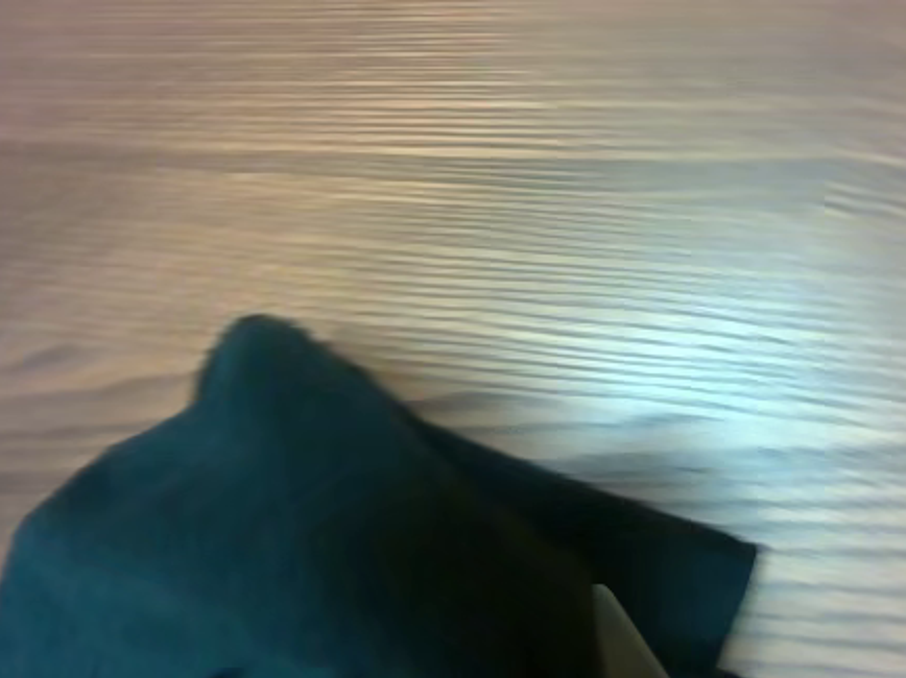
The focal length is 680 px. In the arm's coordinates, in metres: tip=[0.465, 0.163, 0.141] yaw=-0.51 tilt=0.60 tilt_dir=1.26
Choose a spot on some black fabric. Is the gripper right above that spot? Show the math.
Black fabric: pixel (299, 576)
Going straight down, the gripper lands at: (607, 540)
Error right in the picture: about -0.078 m
Error up in the picture: about -0.006 m
Picture right, in the arm's axes = (cos(yaw), sin(yaw)) = (cos(-0.51), sin(-0.51)) = (0.873, -0.488)
Picture up, in the arm's axes = (-sin(yaw), cos(yaw)) = (0.488, 0.873)
Move = error right * picture right + error up * picture up = -0.078 * (0.873, -0.488) + (-0.006) * (0.488, 0.873) = (-0.071, 0.033) m
Goal = tip + move = (0.465, 0.163) + (-0.071, 0.033) = (0.394, 0.196) m
Distance to move = sqrt((-0.071)^2 + 0.033^2) = 0.078 m
Lined up (within 0.02 m)? 0.078 >= 0.02, so no
